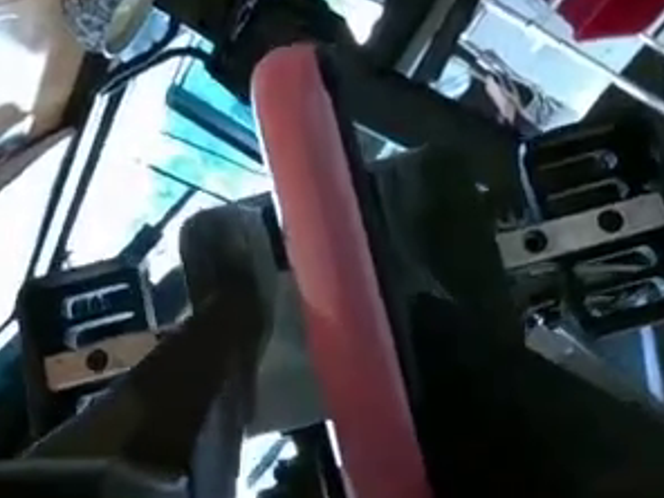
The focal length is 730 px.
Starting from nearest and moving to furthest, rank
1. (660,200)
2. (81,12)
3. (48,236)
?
(660,200) < (81,12) < (48,236)

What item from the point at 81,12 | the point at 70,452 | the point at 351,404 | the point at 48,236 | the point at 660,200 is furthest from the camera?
the point at 48,236

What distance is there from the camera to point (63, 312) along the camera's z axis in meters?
0.21

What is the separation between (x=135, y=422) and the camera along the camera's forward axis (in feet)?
0.22

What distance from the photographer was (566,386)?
7.7 centimetres

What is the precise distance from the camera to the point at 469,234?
0.622 ft

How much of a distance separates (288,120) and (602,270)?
0.15m

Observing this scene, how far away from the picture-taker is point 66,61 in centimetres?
49.4

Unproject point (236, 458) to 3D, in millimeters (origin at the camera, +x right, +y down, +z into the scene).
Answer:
(-12, 25, 89)

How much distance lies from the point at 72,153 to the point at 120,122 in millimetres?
73

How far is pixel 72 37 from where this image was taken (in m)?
0.48

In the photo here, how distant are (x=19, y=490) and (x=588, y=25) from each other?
249.2 cm

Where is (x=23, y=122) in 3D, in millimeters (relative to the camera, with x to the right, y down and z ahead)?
(-215, -88, 486)

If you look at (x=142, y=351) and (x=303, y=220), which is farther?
(x=142, y=351)

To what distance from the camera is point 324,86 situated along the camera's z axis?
8.6cm

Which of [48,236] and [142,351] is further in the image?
[48,236]

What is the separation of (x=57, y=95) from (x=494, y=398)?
507 mm

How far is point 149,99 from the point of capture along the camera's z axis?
68.0 cm

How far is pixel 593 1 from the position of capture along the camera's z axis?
2.21m

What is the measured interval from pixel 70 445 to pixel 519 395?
1.69 inches

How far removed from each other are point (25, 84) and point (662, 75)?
120.87 inches

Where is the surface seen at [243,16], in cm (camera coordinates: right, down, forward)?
(-6.0, -15.7, 47.7)

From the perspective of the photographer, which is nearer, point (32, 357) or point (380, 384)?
point (380, 384)
